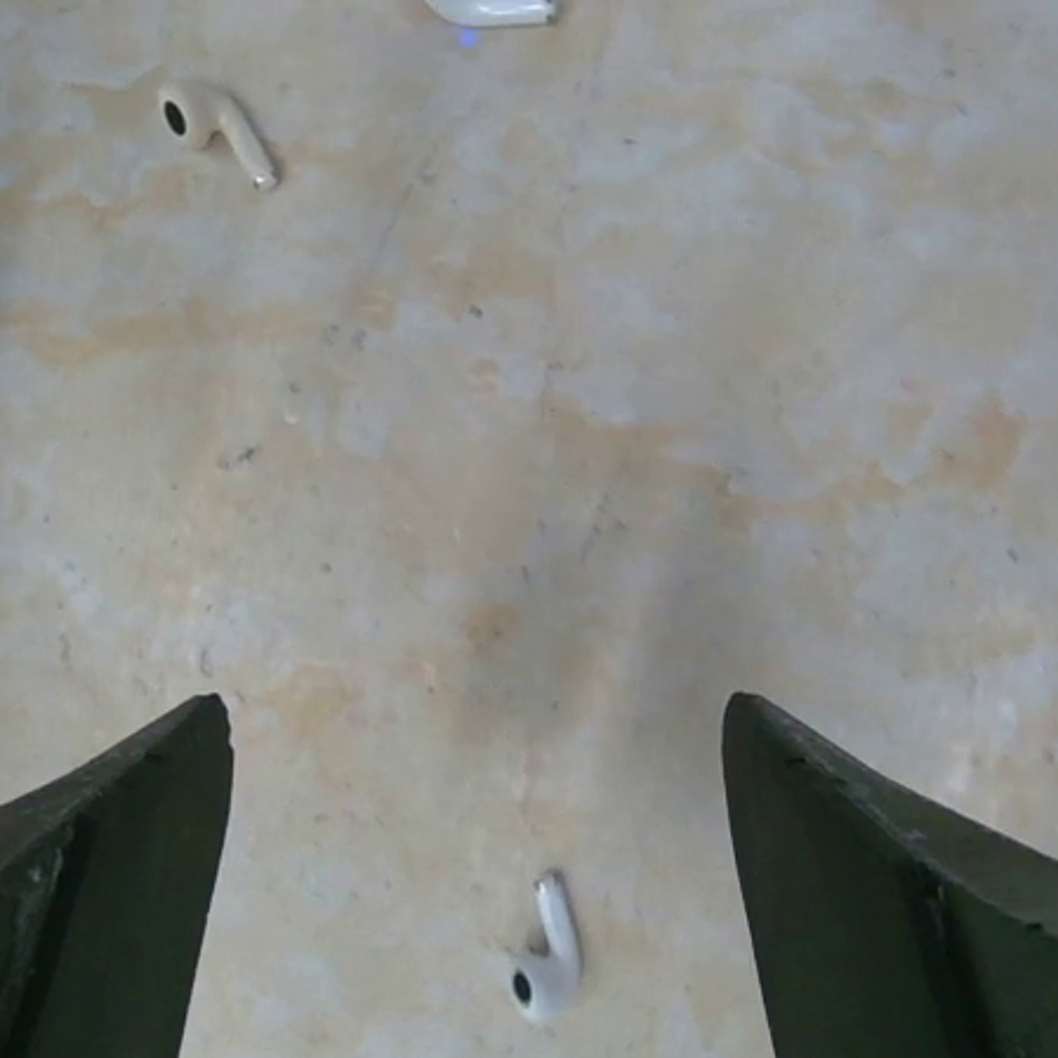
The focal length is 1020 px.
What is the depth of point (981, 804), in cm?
21.7
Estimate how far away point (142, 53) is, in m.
0.244
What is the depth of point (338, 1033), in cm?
25.2
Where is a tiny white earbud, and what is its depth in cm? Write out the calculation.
Pixel: (201, 111)
Opposite edges: (161, 92), (267, 154)
Span in the image = √((267 - 161)² + (154 - 92)²) = 123 px
Physical span ≈ 2.8 cm
Distance from the camera = focal length × physical span / span in the image = 1020 × 2.8 / 123 = 23.2 cm
